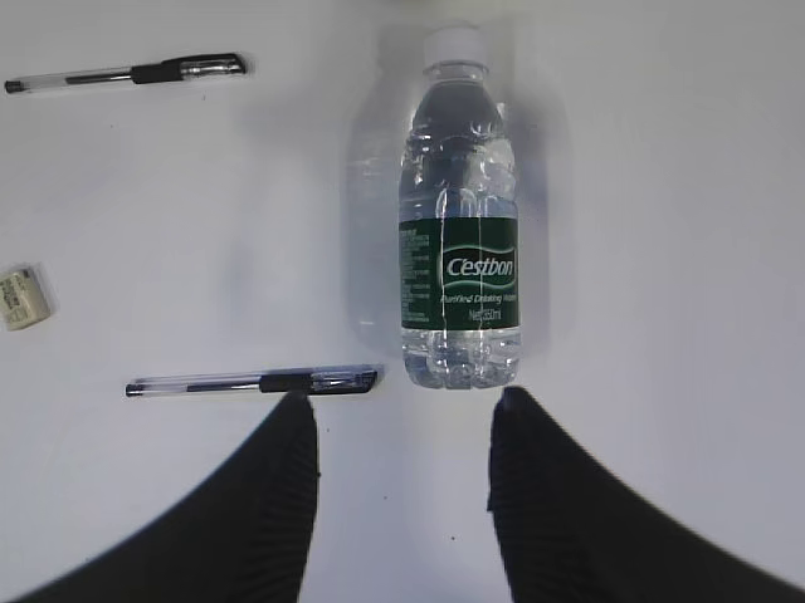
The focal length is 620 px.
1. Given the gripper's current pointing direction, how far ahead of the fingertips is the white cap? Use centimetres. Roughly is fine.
22
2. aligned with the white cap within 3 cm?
Nope
